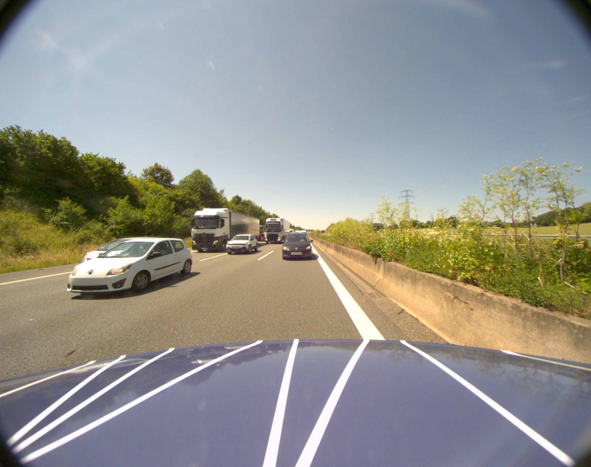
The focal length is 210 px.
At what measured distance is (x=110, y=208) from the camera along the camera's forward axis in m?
22.8

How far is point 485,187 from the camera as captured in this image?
3.46 meters

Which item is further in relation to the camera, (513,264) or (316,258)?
(316,258)

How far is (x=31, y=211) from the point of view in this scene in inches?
687

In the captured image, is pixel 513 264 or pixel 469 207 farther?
pixel 469 207

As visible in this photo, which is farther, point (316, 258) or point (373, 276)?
point (316, 258)

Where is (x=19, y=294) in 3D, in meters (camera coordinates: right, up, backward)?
(-8.32, -1.76, -6.23)

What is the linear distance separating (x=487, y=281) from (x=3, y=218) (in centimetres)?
2480

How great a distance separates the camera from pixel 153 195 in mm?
29943

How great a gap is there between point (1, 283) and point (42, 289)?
2.86 m

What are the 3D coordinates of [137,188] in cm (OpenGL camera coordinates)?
(-2295, 683, -2992)

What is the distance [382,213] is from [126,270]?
7.16 metres

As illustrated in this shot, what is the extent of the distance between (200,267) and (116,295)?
5684 mm

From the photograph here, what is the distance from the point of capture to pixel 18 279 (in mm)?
8439

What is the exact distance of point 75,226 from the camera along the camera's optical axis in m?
17.5

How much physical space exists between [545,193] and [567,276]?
104cm

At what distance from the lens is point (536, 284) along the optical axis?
2.50 m

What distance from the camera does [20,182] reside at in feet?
58.2

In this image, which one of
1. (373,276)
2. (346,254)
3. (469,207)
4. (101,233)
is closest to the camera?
(469,207)

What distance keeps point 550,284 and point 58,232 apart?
2617 cm

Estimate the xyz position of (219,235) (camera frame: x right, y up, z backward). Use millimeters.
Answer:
(-6587, 18, -17686)

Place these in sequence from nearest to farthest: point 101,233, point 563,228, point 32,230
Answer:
1. point 563,228
2. point 32,230
3. point 101,233

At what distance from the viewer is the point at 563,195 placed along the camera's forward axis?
2.67m
